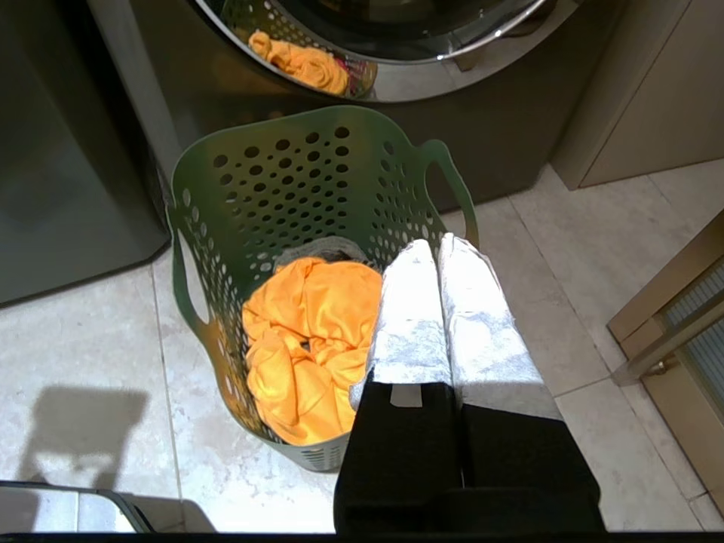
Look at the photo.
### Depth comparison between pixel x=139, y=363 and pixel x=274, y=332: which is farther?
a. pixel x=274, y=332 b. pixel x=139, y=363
b. pixel x=139, y=363

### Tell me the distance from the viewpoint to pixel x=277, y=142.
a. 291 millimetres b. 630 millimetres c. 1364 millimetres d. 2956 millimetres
b. 630 millimetres

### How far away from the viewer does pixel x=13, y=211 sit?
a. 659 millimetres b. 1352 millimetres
a. 659 millimetres

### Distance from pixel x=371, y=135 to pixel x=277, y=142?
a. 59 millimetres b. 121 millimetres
b. 121 millimetres

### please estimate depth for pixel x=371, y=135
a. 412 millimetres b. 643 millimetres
b. 643 millimetres

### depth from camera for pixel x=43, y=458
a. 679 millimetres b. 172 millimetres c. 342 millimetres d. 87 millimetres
a. 679 millimetres

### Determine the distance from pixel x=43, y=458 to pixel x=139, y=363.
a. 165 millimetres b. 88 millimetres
a. 165 millimetres

